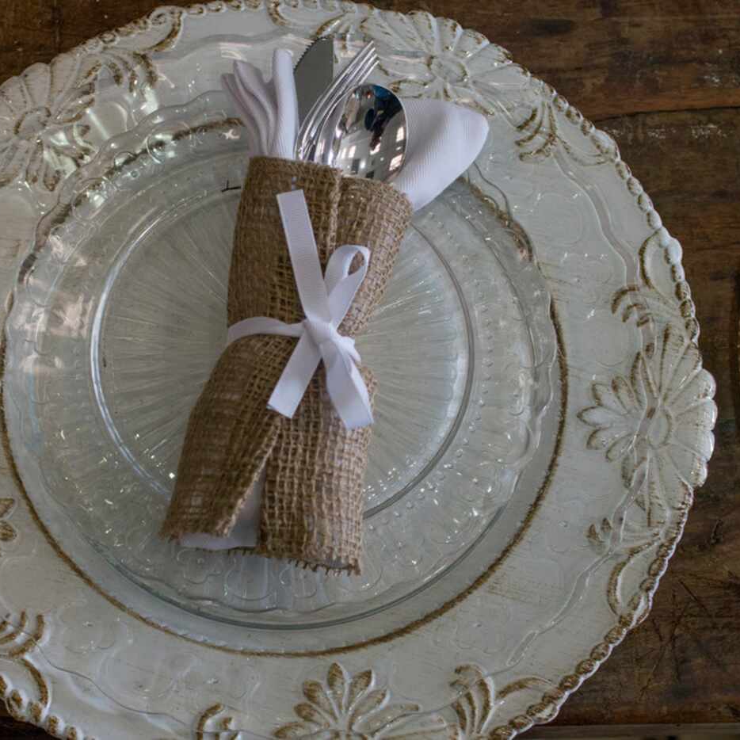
Operator: I'd like the distance from the camera to the burlap napkin ring near x=258, y=364. Use inches. Answer in JSON.
Robot: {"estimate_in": 15.8}
Operator: What's your best estimate of how long the white cloth napkin near x=416, y=177 is? Use inches. Answer in JSON.
Robot: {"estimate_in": 7.4}
Operator: Let me know the length of the burlap napkin ring near x=258, y=364. Use inches. Answer in JSON.
Robot: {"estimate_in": 5.5}
Operator: What's the camera depth reading for the silverware set near x=349, y=114? Use inches. Answer in JSON.
Robot: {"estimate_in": 17.3}
